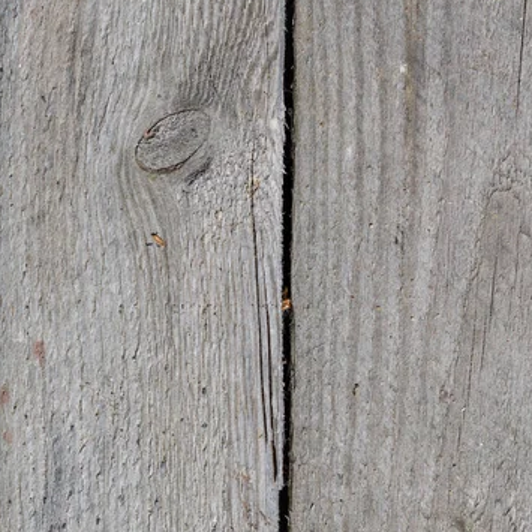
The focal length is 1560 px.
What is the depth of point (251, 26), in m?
0.572
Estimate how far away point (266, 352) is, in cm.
56.9
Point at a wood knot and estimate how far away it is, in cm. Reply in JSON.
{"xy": [177, 144], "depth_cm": 57.2}
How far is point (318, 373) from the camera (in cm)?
56.7
